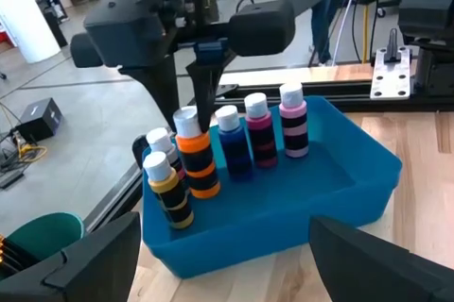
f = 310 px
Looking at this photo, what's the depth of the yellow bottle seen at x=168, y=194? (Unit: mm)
345 mm
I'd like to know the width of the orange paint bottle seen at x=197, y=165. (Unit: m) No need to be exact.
0.03 m
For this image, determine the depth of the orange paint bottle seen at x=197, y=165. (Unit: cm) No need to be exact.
31 cm
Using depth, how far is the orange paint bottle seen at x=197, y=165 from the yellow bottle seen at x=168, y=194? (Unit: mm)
55 mm
